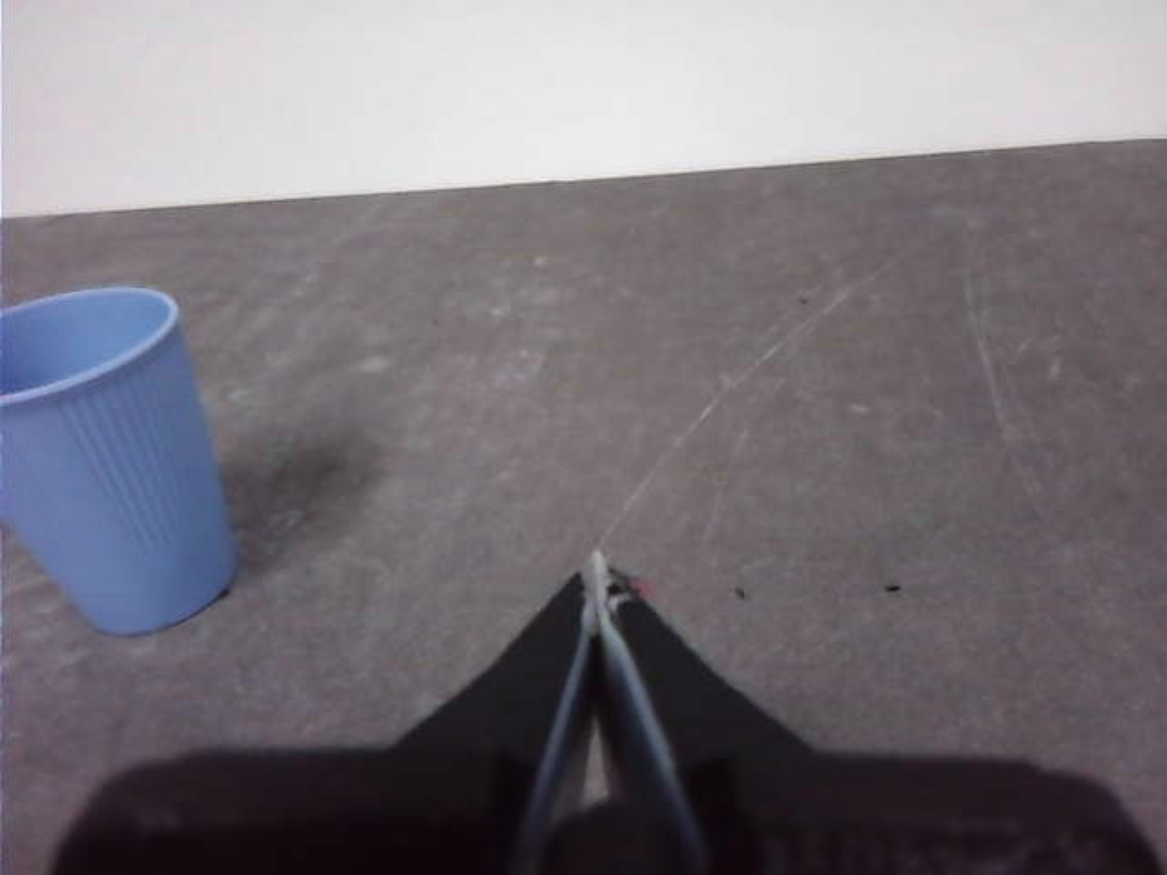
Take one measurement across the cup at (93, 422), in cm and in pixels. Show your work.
Real size ~ 12.4 cm
Opposite edges: (65, 294), (140, 633)
Size in pixels = sqrt((140 - 65)**2 + (633 - 294)**2) = 347 px
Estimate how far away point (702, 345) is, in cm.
45.1
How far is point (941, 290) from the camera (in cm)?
47.7
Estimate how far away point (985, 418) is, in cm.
36.8
